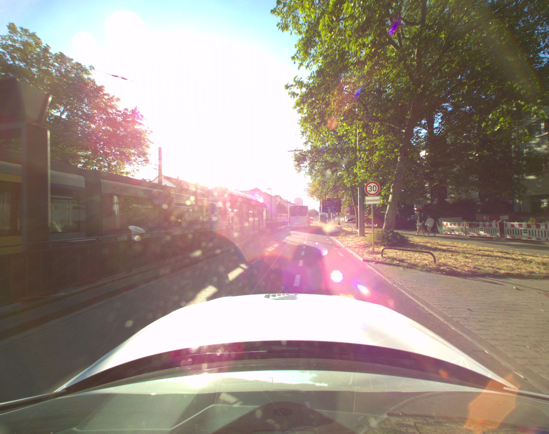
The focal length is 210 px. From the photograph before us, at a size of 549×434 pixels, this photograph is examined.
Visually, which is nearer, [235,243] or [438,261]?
[438,261]

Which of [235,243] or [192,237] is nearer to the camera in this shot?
[192,237]

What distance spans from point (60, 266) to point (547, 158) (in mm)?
27655

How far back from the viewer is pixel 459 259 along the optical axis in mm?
6495

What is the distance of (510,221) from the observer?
13501 mm

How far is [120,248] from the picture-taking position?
4.79 metres

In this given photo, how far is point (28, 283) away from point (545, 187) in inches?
1061

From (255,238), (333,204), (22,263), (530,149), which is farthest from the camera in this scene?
(333,204)

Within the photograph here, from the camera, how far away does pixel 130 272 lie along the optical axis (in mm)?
4933

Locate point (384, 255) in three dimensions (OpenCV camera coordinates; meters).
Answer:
(3.75, 1.39, 7.27)

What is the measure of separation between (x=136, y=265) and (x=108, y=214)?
3.34 metres

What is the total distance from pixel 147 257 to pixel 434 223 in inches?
743

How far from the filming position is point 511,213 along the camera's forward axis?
14713 millimetres

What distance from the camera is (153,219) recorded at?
920cm

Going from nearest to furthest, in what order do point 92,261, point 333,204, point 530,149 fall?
1. point 92,261
2. point 530,149
3. point 333,204

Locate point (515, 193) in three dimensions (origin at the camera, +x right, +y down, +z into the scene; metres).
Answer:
(17.48, -1.62, 15.12)

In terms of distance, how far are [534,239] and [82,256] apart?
18896mm

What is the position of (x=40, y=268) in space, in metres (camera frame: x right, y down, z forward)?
(-3.89, 0.84, 3.36)

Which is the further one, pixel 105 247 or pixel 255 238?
pixel 255 238

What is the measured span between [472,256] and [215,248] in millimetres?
9590

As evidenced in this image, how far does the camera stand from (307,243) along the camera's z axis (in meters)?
12.3

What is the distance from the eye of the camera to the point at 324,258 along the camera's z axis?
7.72m

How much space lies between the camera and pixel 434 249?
864 cm
